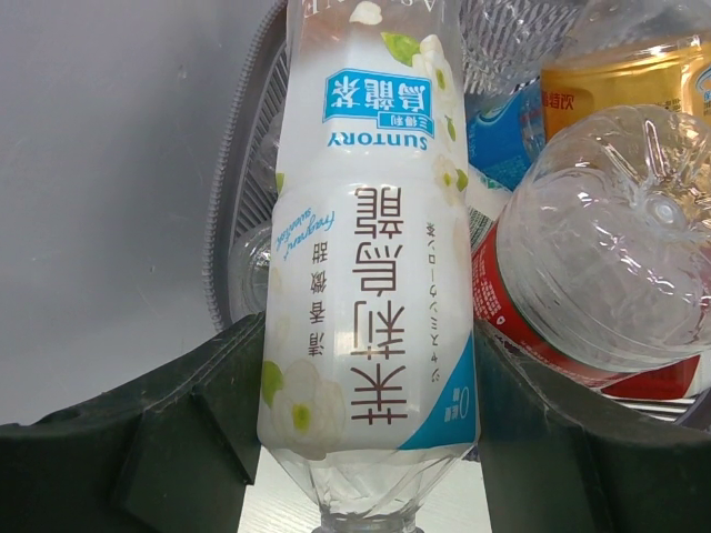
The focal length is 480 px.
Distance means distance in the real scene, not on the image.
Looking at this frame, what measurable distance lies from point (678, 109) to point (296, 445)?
15.3 cm

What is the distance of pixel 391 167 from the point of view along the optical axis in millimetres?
126

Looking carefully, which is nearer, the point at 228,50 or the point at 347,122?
the point at 347,122

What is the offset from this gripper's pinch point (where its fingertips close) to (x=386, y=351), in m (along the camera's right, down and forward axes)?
(0.002, 0.001, -0.038)

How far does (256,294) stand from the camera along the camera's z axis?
196mm

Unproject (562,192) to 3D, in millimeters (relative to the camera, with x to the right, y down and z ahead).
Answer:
(57, -20, 129)

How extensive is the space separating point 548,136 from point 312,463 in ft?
0.481

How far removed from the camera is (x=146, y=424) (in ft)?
0.240

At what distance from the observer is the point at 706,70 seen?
0.146 metres

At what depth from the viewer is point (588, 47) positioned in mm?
164

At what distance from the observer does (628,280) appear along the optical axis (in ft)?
0.374

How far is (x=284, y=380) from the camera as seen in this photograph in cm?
11.5

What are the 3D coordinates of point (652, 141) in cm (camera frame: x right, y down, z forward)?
(8.2, -3.5, 12.8)

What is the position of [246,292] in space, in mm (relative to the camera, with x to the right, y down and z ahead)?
(-44, 11, 198)

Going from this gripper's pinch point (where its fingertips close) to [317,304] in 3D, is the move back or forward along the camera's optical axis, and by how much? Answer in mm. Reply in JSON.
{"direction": "back", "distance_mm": 34}

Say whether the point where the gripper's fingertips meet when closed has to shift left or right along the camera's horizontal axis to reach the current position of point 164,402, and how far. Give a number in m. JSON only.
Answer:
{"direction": "left", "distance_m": 0.037}

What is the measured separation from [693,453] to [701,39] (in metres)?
0.161

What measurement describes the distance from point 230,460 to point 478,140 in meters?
0.216

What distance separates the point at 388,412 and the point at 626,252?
0.070m

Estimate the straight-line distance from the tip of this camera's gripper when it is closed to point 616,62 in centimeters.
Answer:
11.8

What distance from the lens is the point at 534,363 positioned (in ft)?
0.325

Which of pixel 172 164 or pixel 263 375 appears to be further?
pixel 172 164

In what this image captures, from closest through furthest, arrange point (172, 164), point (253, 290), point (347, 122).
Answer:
1. point (347, 122)
2. point (253, 290)
3. point (172, 164)

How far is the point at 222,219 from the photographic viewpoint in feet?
0.705

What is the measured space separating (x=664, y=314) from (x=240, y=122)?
188 millimetres

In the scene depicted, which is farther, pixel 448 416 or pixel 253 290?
pixel 253 290

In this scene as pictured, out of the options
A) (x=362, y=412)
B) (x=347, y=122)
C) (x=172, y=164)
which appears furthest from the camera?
(x=172, y=164)
